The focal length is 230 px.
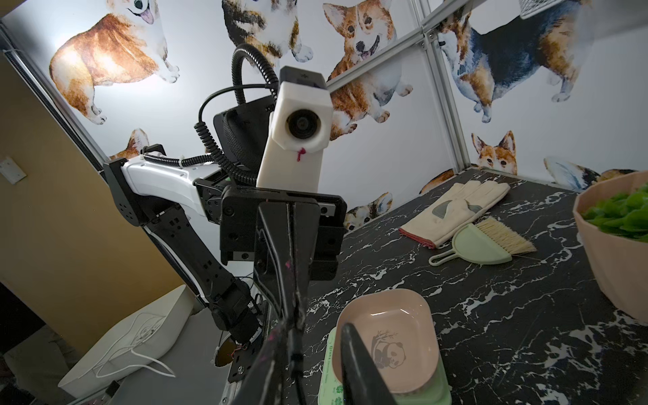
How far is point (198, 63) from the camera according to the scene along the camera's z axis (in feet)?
2.165

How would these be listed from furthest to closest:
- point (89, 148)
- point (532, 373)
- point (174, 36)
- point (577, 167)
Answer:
1. point (89, 148)
2. point (174, 36)
3. point (577, 167)
4. point (532, 373)

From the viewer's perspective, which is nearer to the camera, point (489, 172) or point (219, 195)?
point (219, 195)

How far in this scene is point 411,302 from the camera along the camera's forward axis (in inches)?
13.77

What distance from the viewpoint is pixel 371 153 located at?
766mm

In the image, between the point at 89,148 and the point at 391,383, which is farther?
the point at 89,148

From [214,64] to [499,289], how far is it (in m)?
0.837

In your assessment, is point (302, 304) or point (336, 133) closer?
point (302, 304)

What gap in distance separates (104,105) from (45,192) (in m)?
0.461

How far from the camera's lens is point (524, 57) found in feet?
1.518

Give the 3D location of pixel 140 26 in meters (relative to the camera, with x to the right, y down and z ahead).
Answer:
(-0.481, -0.463, 0.625)

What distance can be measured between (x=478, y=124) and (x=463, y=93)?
9.2cm

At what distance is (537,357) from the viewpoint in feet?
0.900

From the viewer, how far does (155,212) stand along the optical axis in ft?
1.369

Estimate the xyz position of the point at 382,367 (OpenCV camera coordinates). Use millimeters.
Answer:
(96, 212, 317)

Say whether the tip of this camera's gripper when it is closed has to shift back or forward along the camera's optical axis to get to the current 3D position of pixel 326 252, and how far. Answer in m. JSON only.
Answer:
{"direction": "forward", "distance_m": 0.096}

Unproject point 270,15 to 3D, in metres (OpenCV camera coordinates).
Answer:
(-0.123, -0.500, 0.638)

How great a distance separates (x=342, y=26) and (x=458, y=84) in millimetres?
373

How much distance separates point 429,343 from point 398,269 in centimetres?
22.5

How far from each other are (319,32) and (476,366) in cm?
78.2

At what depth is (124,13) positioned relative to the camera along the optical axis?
61.4cm

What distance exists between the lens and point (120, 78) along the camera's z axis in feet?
2.159

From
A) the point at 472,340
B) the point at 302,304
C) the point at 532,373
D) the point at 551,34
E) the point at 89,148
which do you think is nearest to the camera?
the point at 302,304

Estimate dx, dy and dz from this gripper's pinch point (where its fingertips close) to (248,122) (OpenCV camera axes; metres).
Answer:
(-0.060, -0.120, 0.107)

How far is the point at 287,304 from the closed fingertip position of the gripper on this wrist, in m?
0.020

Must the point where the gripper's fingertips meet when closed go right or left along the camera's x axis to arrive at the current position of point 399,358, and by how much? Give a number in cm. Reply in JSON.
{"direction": "right", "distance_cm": 11.8}

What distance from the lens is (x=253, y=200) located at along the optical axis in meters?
0.155
